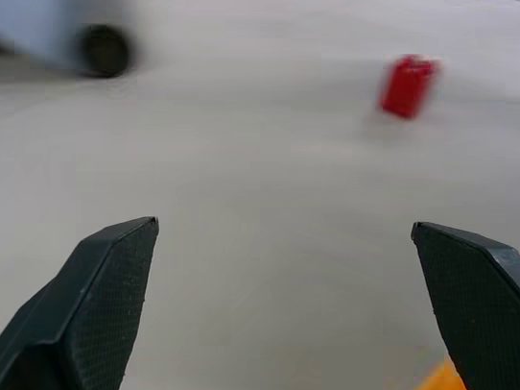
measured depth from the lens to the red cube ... 0.283 meters
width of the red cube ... 0.031 meters
